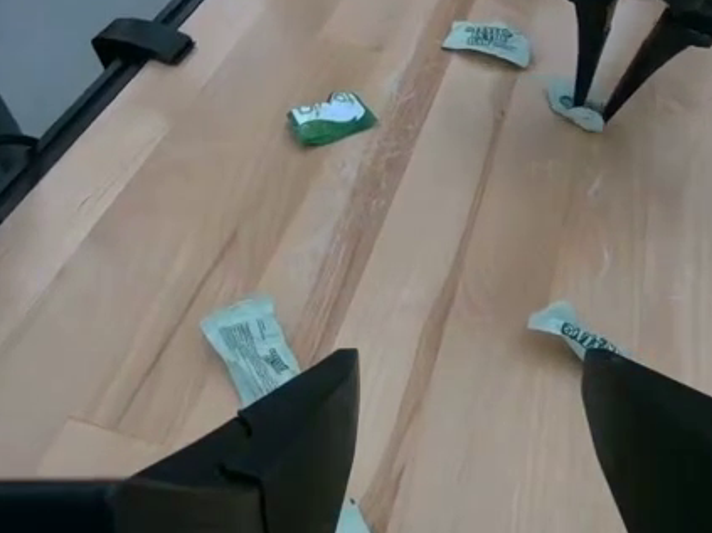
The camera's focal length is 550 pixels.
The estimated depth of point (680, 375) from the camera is 24.2 centimetres.
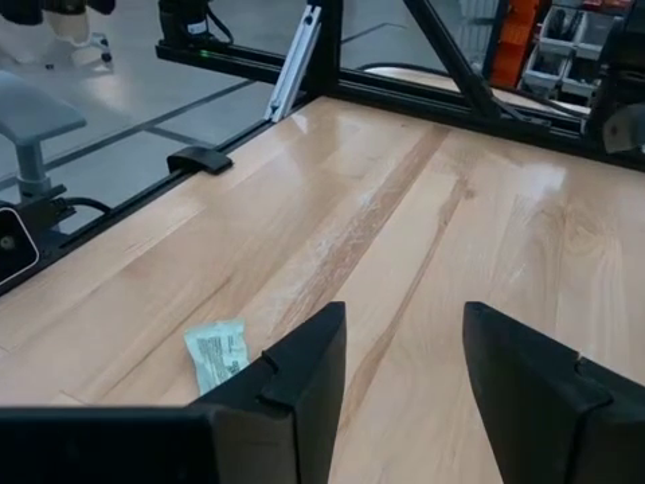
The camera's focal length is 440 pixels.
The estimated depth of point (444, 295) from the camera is 29.3 centimetres.
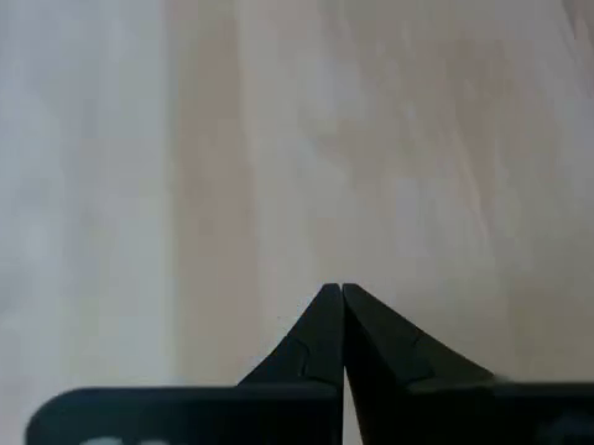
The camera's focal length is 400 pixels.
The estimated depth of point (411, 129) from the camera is 16.1 centimetres.
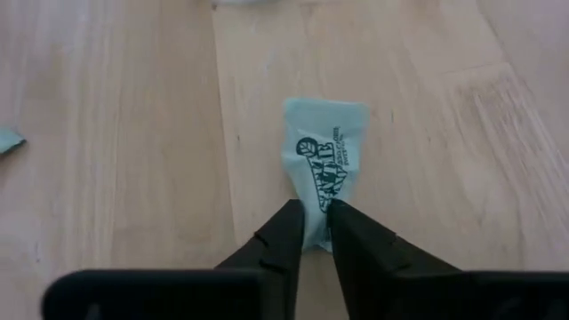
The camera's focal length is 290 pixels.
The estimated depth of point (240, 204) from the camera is 11.8 centimetres.
